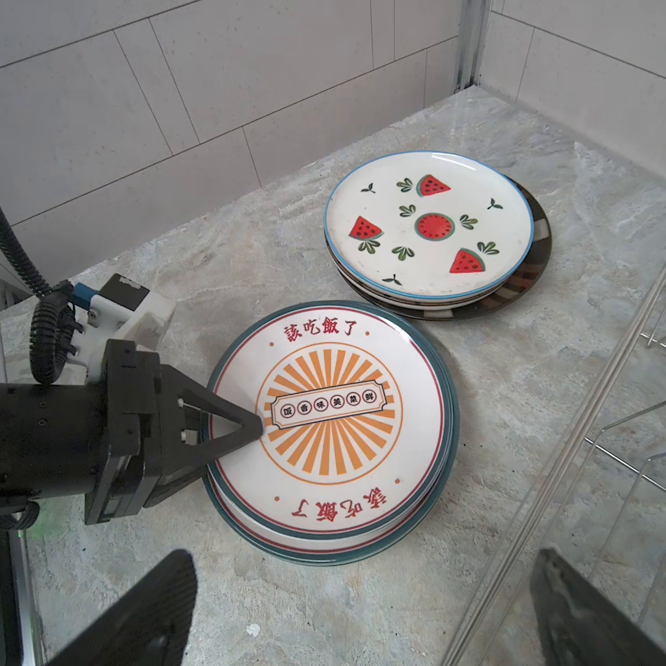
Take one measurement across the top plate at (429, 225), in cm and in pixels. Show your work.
True span ≈ 20.5 cm
Edges: (325, 226), (533, 226)
Span in the image = 533 − 325 = 208 px
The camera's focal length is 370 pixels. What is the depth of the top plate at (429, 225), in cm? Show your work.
Distance from the camera = focal length × true span ÷ span in the image = 370 × 20.5 ÷ 208 = 36.5 cm
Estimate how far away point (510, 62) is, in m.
0.559
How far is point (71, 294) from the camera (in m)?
0.235
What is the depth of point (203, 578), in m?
0.269
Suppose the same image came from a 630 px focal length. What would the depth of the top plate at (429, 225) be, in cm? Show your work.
Distance from the camera = focal length × true span ÷ span in the image = 630 × 20.5 ÷ 208 = 62.1 cm
